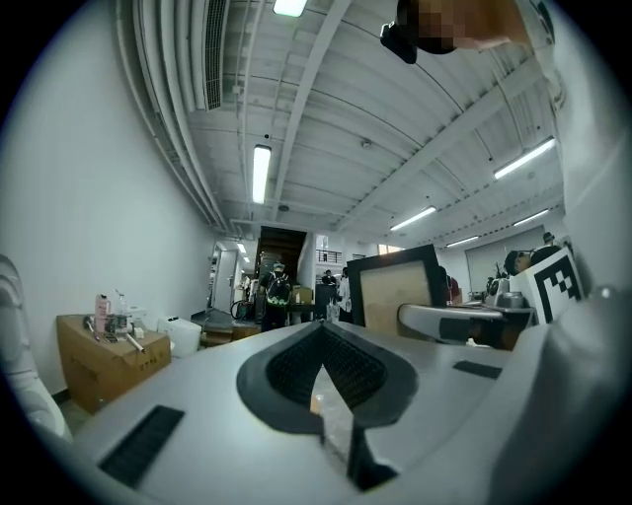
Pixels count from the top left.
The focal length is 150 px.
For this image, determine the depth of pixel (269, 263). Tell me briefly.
3.34 m, roughly.

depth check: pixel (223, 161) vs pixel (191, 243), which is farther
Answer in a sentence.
Pixel (191, 243) is the farther one.

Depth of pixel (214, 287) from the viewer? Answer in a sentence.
That's 4.10 m.

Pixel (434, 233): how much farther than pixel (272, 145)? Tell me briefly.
Roughly 2.46 m.

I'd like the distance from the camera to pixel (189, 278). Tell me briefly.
2.35 m or so.

